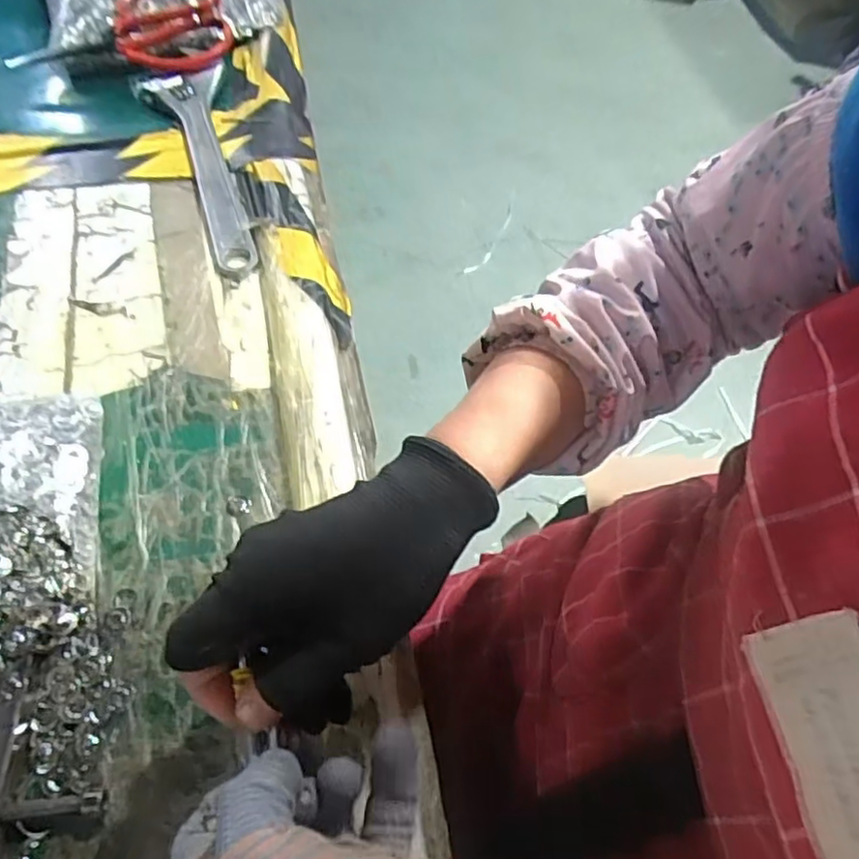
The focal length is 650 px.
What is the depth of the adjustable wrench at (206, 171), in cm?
53.9
